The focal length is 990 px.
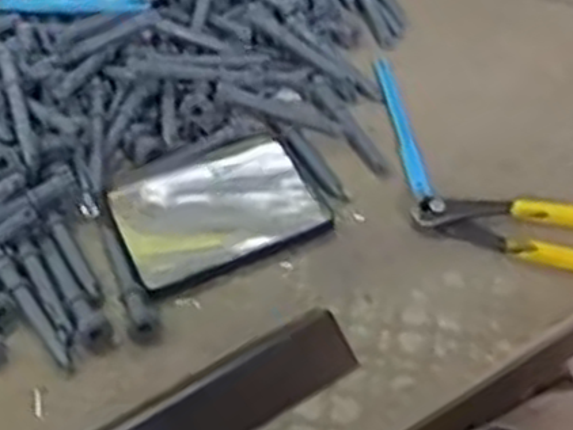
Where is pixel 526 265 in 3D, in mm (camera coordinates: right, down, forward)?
(143, 30, 589)

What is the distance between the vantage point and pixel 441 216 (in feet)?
2.010

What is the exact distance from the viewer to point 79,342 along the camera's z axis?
0.571 m

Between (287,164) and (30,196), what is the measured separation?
0.548 ft

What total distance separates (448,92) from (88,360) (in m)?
0.316

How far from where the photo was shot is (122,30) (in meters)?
0.692

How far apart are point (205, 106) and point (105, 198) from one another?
0.095m

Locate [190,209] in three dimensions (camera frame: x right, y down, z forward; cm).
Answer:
(-6.2, -0.4, 64.4)

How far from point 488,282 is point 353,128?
15.2 centimetres

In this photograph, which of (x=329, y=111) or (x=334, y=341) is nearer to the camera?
(x=334, y=341)

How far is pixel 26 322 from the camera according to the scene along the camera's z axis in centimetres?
58.0

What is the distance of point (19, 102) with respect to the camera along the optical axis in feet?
2.166

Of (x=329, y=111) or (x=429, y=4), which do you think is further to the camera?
(x=429, y=4)

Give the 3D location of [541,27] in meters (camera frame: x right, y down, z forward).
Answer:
(0.196, -0.144, 0.755)

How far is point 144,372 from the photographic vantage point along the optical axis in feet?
1.838

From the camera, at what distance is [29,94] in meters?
0.668

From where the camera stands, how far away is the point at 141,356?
1.857 ft

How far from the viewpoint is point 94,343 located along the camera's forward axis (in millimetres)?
577

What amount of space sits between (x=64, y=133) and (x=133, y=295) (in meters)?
0.129

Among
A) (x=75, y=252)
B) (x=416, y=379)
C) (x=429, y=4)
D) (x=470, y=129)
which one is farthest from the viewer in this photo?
(x=429, y=4)

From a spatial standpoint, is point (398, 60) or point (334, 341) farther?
point (398, 60)

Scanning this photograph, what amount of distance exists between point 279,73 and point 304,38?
0.040m

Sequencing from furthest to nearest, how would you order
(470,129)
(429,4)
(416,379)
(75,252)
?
(429,4), (470,129), (75,252), (416,379)
